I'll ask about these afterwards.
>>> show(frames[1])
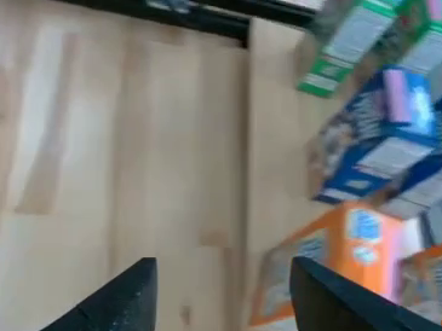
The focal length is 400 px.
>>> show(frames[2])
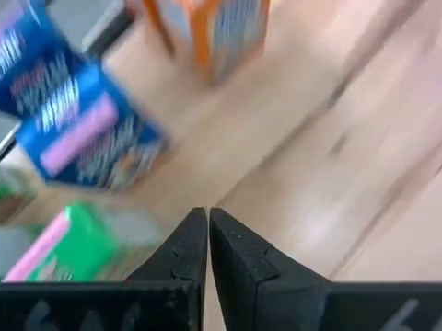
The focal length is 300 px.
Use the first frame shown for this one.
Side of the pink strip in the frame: right.
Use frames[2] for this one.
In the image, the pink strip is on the left.
